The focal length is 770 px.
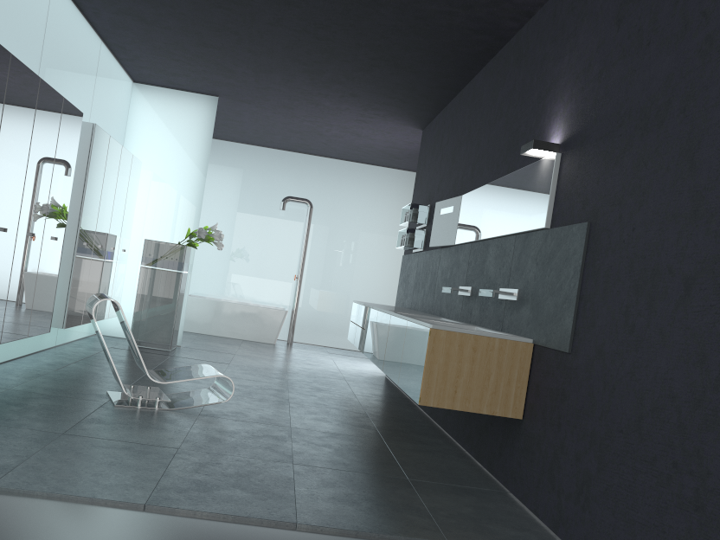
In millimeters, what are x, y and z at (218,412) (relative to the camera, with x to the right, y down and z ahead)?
(-1237, 1244, 6656)

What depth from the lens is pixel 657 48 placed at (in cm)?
416

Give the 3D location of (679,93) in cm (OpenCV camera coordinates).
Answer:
(157, -87, 383)

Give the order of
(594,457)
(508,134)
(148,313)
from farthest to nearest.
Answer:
(148,313) → (508,134) → (594,457)

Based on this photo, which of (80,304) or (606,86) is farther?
(80,304)

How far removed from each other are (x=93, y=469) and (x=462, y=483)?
252 cm

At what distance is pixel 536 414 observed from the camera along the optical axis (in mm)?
5078

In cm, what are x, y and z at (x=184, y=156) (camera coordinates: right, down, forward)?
(-261, -169, 1141)

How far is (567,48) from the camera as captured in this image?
563cm

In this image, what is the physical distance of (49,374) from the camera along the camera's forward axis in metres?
7.26

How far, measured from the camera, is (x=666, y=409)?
11.4 ft

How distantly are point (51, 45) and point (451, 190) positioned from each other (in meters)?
4.52

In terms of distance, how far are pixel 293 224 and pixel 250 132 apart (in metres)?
2.17

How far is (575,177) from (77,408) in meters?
4.08

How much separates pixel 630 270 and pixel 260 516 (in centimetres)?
232

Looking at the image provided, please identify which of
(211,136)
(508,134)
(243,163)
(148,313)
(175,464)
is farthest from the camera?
(243,163)

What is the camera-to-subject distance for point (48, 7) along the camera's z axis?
7355 mm

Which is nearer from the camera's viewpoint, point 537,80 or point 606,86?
point 606,86

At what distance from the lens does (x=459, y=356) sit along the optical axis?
525cm

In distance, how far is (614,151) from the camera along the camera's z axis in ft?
14.7

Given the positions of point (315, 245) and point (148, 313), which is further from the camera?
point (315, 245)

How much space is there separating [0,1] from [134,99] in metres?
5.13

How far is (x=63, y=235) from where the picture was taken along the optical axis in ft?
24.8
